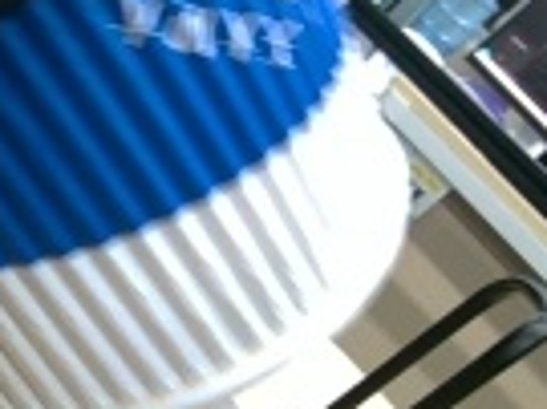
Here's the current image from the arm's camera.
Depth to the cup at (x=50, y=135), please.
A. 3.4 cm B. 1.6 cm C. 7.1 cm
C. 7.1 cm
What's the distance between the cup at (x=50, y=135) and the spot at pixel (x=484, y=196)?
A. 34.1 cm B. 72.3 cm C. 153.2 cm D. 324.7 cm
C. 153.2 cm
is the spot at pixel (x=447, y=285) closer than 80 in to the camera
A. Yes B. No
A. Yes
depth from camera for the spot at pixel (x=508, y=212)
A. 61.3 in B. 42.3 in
A. 61.3 in
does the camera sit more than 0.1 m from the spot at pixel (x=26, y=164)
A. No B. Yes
A. No
